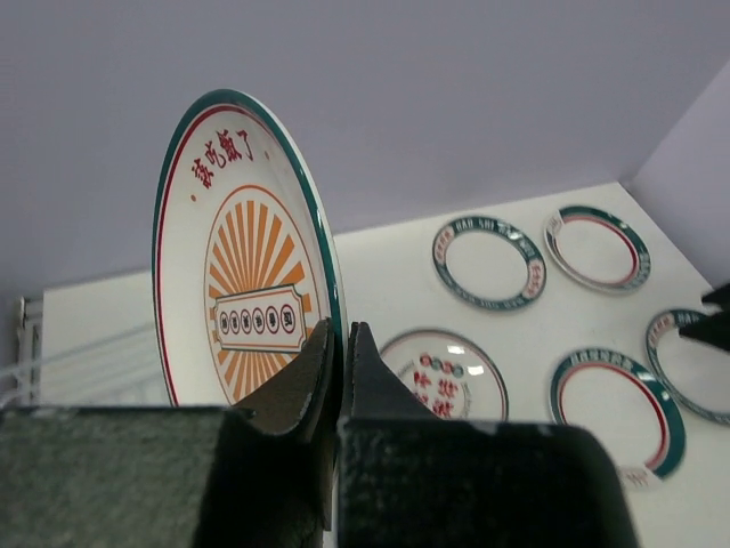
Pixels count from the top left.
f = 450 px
Input: Tell me whether the sunburst plate is closer to the camera than the spot at (481,312). Answer yes or no. If something is missing from the image, reply "not visible".
Output: Yes.
Input: Quick check: how far is the spot at (463,186) from the spot at (637,70), in centimeters? No need to be exact.
Output: 31 centimetres.
